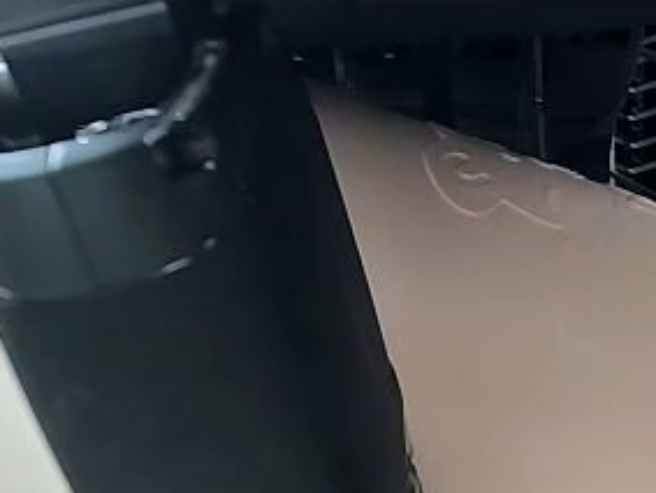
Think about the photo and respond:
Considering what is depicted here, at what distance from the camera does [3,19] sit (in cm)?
5.9

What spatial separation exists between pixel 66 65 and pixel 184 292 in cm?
2.1

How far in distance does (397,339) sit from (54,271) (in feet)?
0.152

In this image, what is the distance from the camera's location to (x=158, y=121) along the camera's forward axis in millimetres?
57

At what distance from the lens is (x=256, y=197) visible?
6.1 cm

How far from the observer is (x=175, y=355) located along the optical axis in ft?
0.206

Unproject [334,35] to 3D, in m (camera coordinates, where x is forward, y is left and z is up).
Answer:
(0.067, -0.001, 0.021)

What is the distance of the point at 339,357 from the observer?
71 millimetres

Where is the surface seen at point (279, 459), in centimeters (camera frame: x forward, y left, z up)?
(6.8, 0.4, -2.1)

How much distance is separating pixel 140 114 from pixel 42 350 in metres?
0.022

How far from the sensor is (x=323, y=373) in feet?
0.226

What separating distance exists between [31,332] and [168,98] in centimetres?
2.3

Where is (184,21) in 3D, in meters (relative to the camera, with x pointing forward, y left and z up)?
(0.058, 0.012, 0.018)

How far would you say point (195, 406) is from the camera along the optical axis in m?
0.065

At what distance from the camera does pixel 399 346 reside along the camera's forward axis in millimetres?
92

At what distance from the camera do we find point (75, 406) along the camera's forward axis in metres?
0.065

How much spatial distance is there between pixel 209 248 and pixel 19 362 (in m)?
0.020
